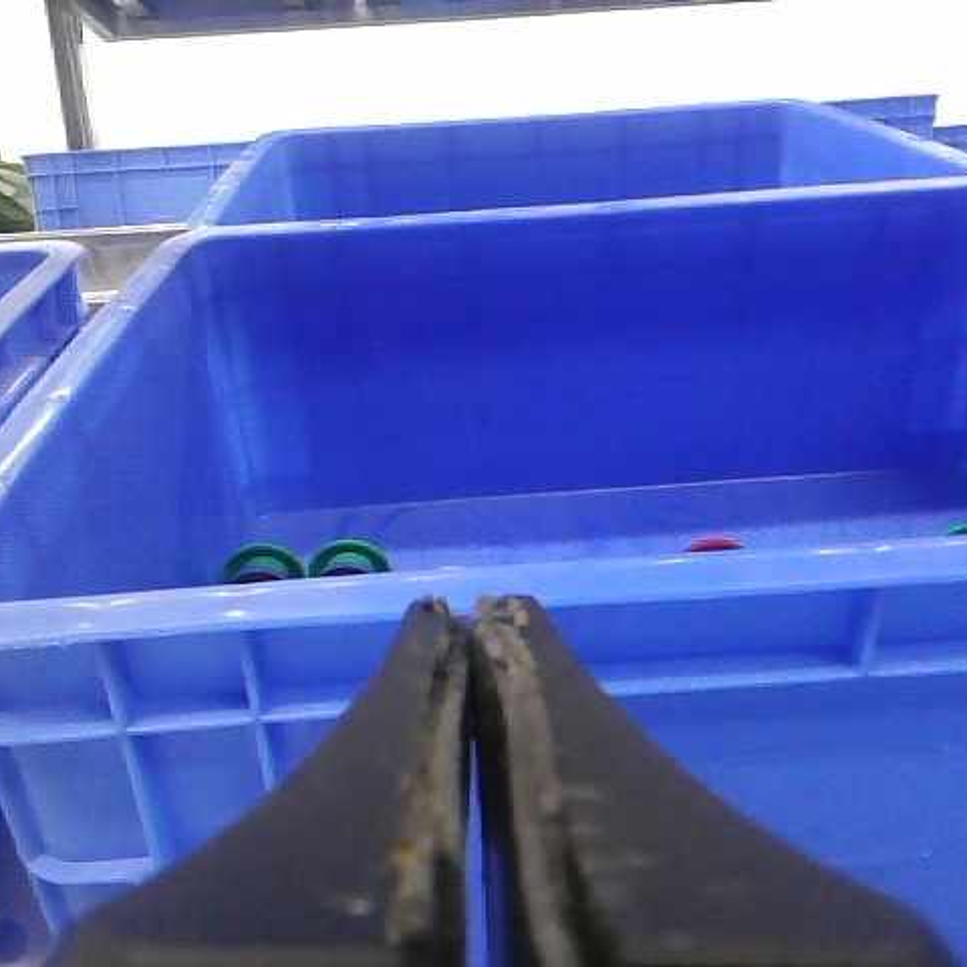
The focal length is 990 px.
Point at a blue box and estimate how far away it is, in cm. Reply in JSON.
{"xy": [462, 166], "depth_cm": 79.4}
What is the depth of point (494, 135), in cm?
78.6
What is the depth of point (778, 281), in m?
0.502
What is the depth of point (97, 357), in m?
0.338
